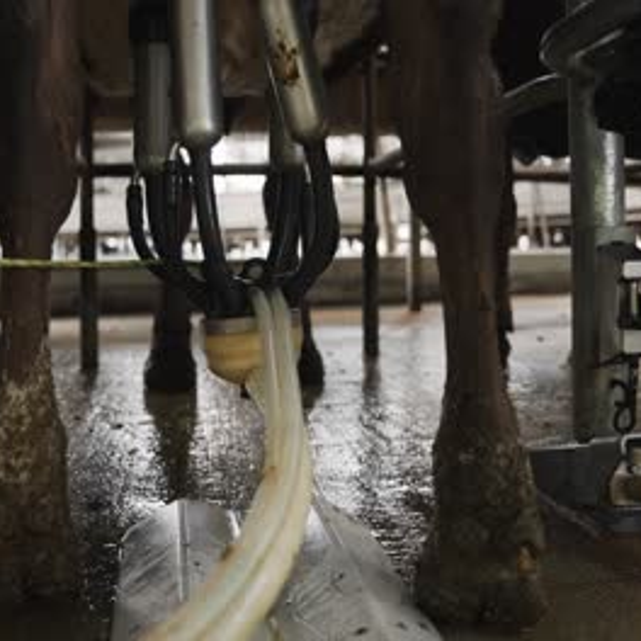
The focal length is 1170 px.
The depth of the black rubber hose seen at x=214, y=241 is 99.2 centimetres.
